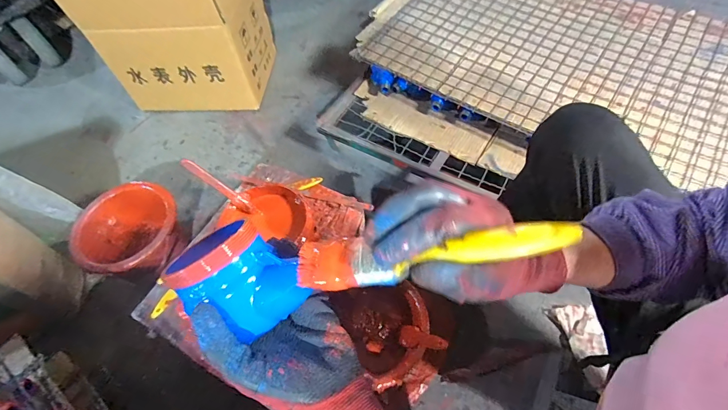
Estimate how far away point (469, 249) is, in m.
0.240
